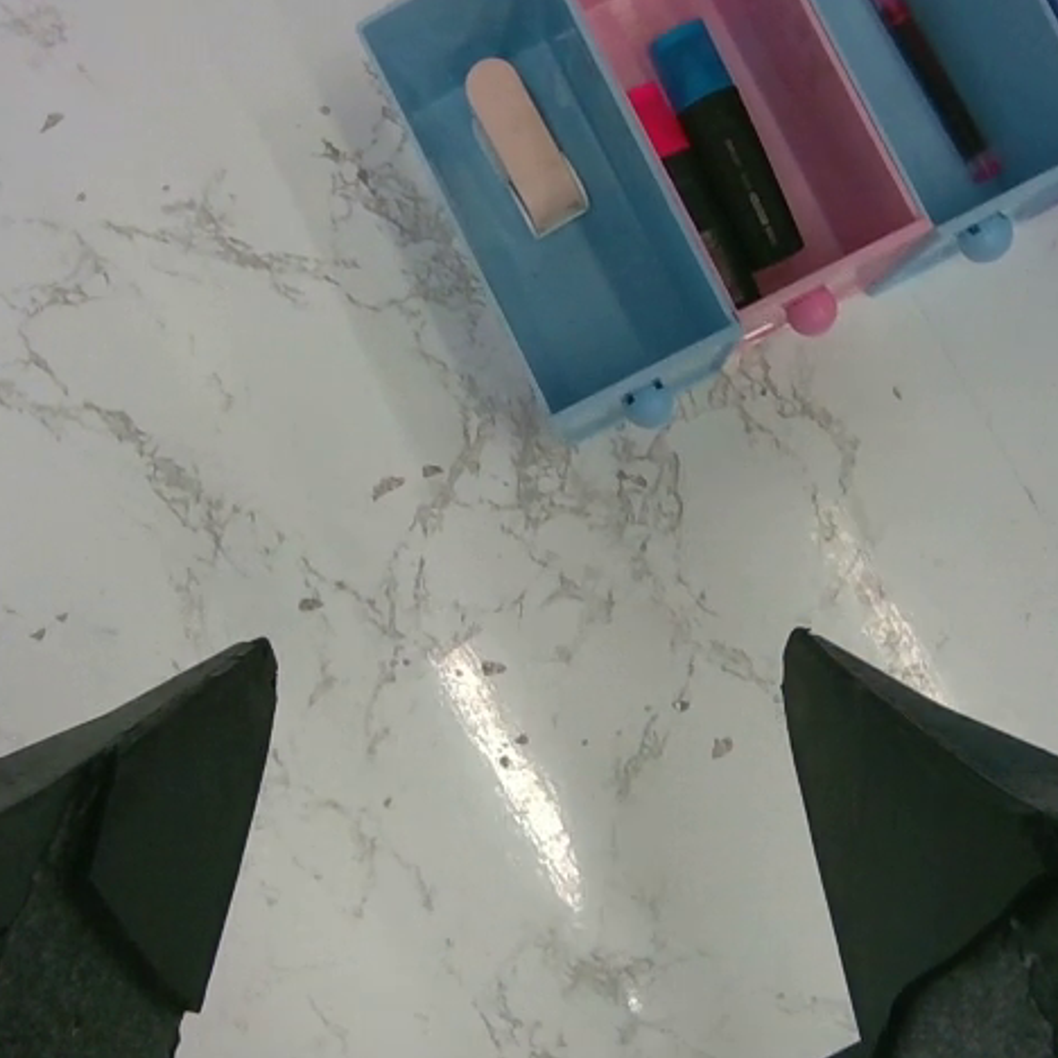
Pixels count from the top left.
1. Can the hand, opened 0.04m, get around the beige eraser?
Yes.
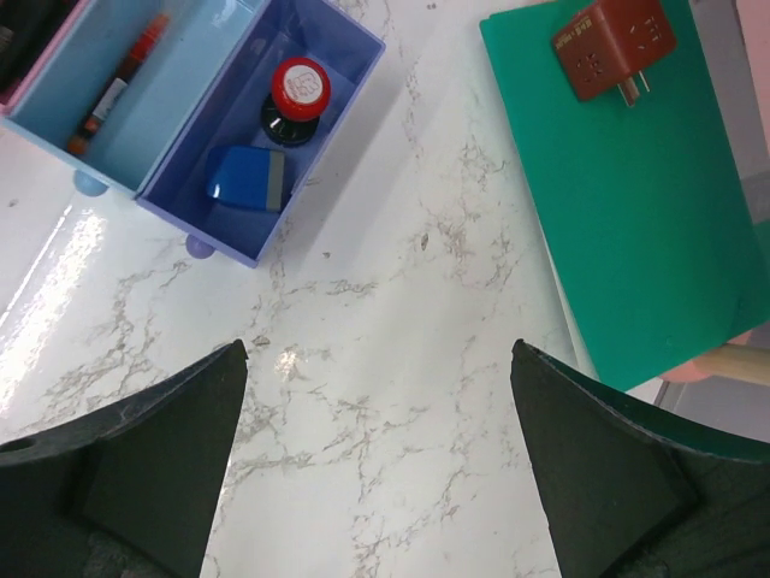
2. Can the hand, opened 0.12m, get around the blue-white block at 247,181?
Yes.
